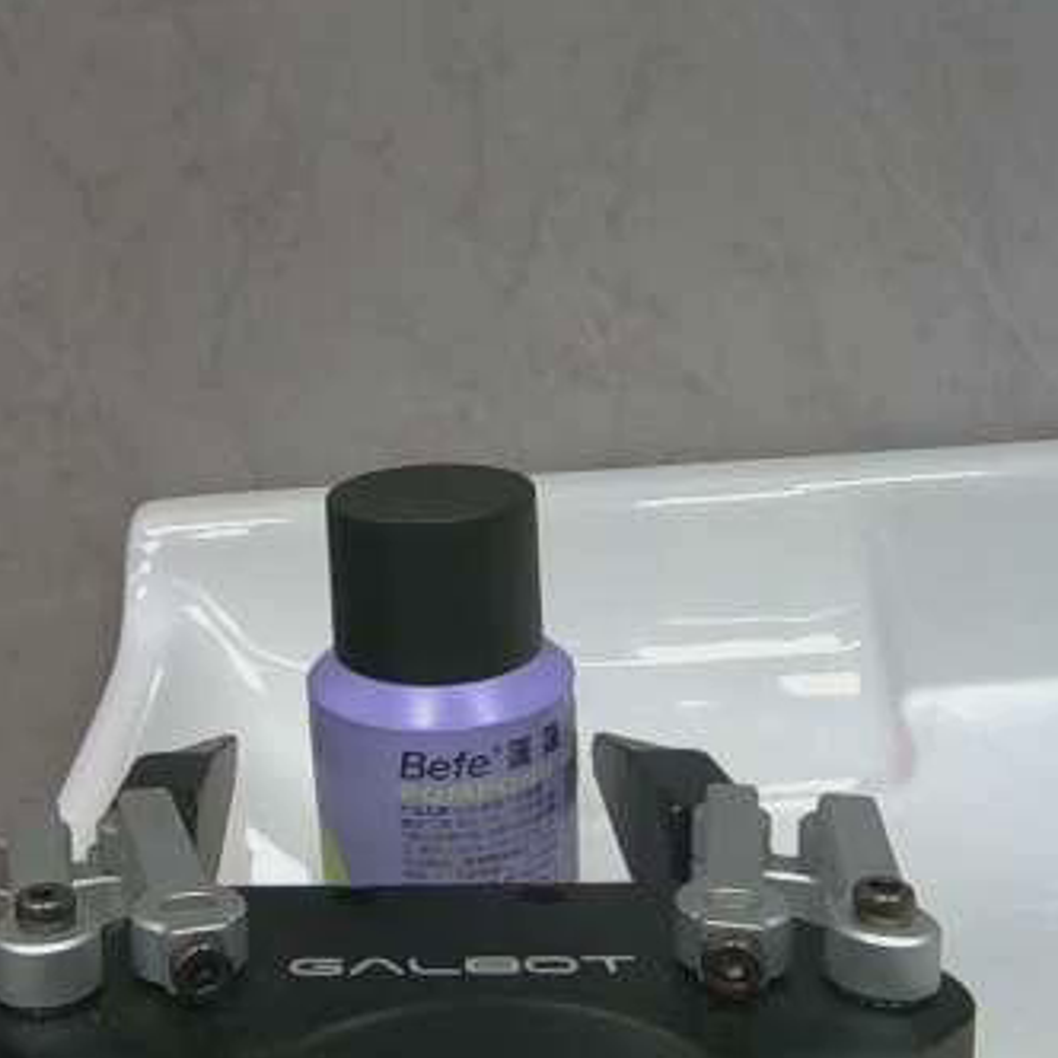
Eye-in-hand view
Does the width of the dark cap near <431, 543> exceed 2 in? Reply YES or NO.
Answer: NO
Depth reading at the lilac bottle near <438, 696>, in inches? Round it.
Answer: 8 in
How far is the dark cap near <431, 543> to the lilac bottle near <438, 696>, in inches? Round it.
Answer: 1 in
